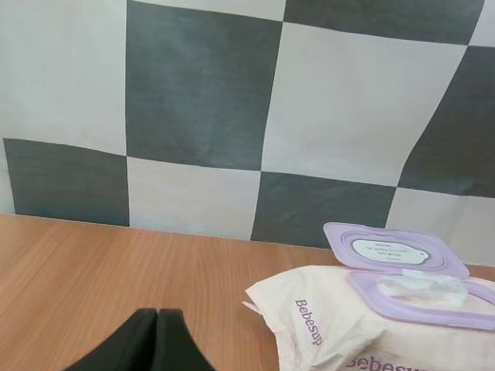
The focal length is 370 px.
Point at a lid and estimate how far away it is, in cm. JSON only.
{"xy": [363, 247], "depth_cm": 31.5}
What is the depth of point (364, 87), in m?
0.35
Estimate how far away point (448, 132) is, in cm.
36.2
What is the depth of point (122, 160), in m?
0.42
